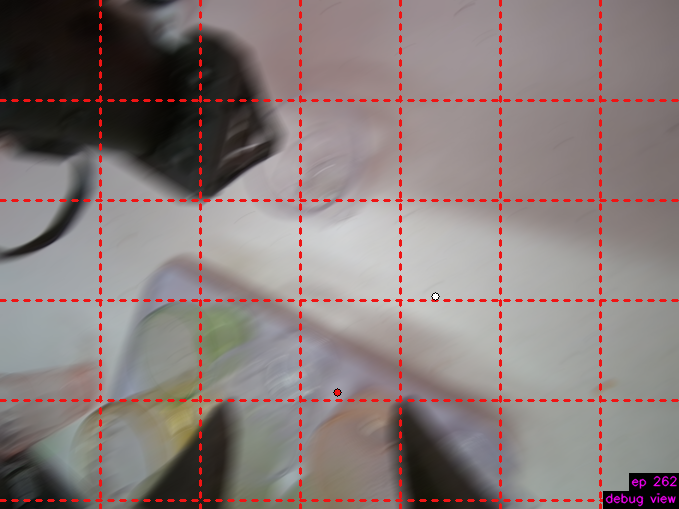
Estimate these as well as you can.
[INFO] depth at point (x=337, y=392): 27 cm
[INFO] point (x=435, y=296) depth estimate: 26 cm
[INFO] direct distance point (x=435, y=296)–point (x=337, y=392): 12 cm
